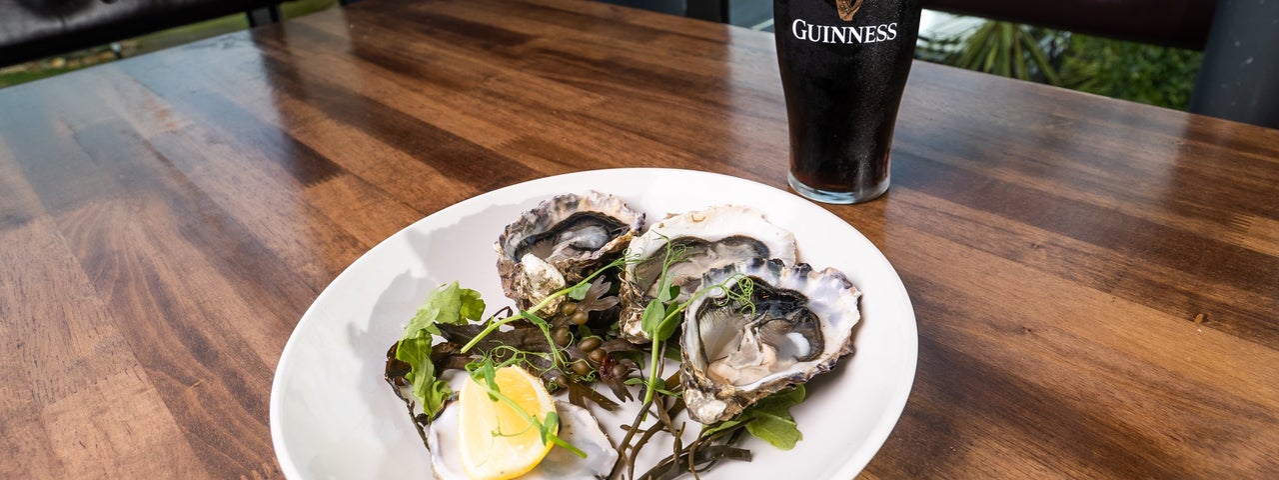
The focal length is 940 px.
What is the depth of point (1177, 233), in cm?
55.0
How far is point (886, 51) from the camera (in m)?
0.52
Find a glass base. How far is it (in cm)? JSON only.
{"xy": [838, 195], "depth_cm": 60.6}
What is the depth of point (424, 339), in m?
0.43
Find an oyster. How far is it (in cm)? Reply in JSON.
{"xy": [763, 334], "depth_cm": 43.6}
